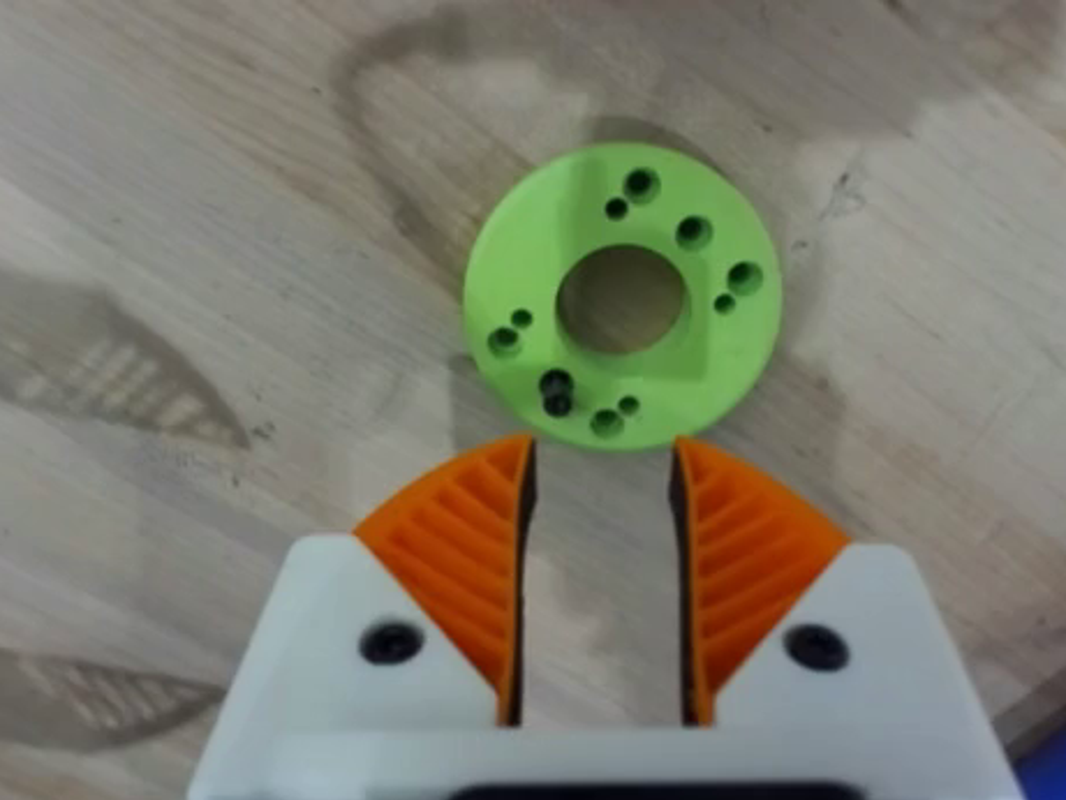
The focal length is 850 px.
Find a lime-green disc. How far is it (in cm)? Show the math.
Pixel: (618, 195)
Edge pixels: (512, 408), (733, 187)
Size in the image = sqrt((733 - 512)^2 + (408 - 187)^2) = 313 px
Real size ≈ 8.6 cm
Depth = focal length * real size / size in the image = 850 * 8.6 / 313 = 23.4 cm
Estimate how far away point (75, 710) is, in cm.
31.0
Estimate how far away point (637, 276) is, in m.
0.245
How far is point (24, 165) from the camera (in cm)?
23.5
